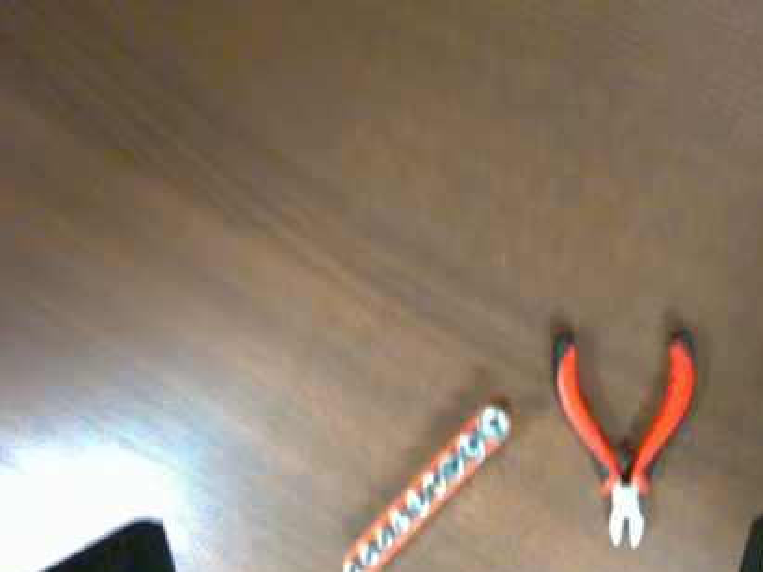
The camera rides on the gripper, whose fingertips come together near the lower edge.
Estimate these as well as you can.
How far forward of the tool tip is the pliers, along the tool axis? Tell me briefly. Approximately 17.2 centimetres.
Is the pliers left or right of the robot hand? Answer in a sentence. The answer is right.
